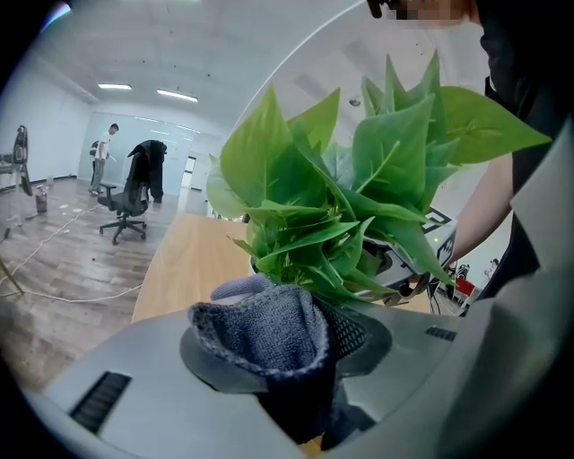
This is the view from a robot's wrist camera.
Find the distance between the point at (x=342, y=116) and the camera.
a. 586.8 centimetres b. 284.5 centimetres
b.
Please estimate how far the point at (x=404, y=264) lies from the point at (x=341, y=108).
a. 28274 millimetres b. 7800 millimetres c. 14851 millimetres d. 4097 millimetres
d.
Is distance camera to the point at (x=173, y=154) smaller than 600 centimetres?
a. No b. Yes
b.
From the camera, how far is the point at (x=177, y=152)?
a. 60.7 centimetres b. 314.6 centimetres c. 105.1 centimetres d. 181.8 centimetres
b.
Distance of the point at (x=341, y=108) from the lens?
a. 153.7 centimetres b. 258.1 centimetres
b.
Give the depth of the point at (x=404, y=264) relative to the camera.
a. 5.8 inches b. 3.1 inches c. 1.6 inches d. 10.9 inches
a.
